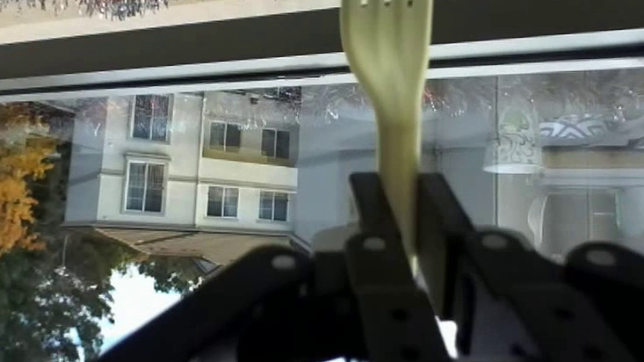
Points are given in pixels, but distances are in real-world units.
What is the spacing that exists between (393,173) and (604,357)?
8.1 centimetres

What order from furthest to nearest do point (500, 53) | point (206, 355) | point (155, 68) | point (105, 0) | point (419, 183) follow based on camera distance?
point (155, 68) > point (500, 53) > point (105, 0) > point (419, 183) > point (206, 355)

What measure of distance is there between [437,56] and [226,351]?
0.536m

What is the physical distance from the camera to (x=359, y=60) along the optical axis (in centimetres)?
16.9

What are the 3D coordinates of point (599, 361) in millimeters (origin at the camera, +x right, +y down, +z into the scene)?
(37, 24, 91)

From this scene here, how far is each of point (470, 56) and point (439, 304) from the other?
0.485 meters

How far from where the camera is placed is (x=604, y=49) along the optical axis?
21.75 inches

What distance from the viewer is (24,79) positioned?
0.740m

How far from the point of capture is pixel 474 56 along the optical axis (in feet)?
1.945

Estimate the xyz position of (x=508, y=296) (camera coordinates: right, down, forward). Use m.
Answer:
(0.030, 0.018, 0.107)

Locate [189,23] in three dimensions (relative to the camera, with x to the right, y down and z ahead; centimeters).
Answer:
(-13.9, -16.5, 65.6)

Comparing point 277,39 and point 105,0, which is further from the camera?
point 277,39

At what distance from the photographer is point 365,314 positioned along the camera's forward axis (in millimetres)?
100

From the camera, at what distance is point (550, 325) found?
3.87 inches

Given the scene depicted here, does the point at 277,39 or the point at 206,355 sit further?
the point at 277,39

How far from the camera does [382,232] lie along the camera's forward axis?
13.3 cm

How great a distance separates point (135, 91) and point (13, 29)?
0.156 meters

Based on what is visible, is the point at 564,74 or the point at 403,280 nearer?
the point at 403,280

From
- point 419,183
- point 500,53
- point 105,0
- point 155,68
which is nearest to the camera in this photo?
point 419,183

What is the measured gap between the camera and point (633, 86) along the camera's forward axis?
0.601 m

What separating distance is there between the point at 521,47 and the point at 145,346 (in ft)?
1.722

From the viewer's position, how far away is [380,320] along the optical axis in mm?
99

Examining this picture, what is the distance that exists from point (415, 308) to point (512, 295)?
0.67 inches
